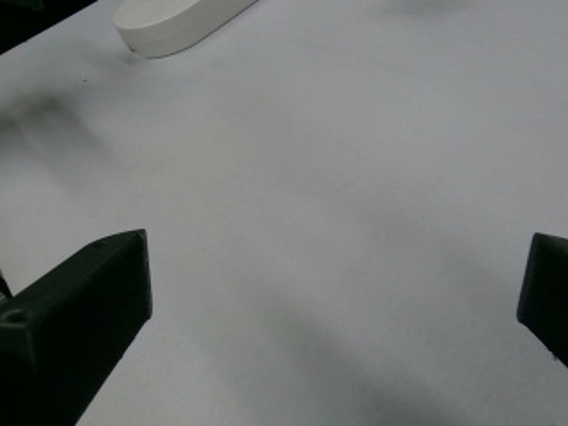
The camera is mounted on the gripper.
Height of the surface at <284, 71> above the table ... 0.0 cm
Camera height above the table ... 15.5 cm
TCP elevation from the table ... 6.2 cm
